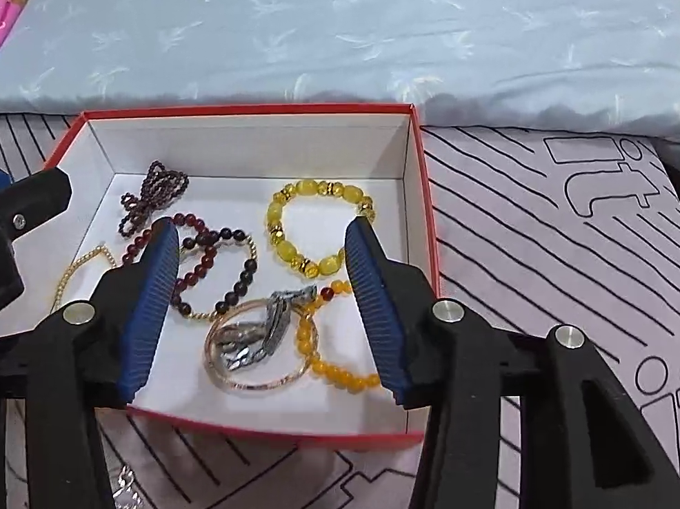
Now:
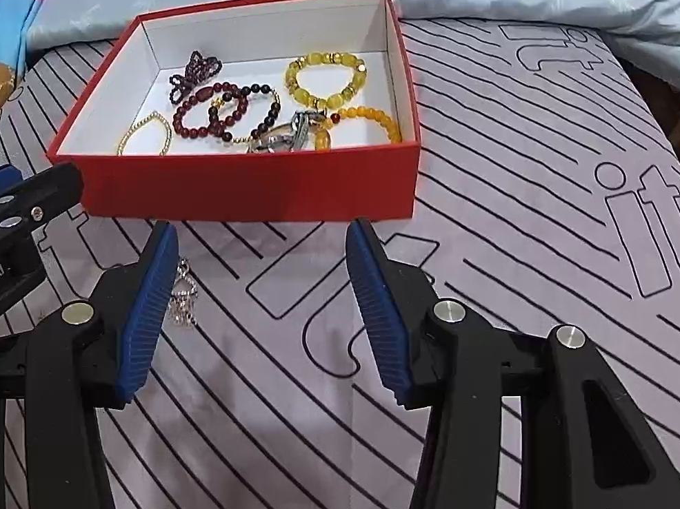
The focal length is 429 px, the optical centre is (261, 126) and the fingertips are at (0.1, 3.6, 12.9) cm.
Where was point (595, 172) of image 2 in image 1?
[636, 373]
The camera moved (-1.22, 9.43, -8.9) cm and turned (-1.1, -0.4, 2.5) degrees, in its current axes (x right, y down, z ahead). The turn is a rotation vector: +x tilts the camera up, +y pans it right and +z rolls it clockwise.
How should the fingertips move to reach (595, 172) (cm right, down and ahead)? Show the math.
Same point in image 1: (636, 373)
Lens distortion: too large to triangulate
Depth by eye ~ 22.6 cm
Right of the camera ~ 22.9 cm
Down from the camera ~ 3.2 cm
Offset = (right, down, depth) - fingertips = (22.9, 3.2, 22.6) - (0.1, 3.6, 12.9) = (22.8, -0.4, 9.7) cm
Would closing now pinch that exact spot? no
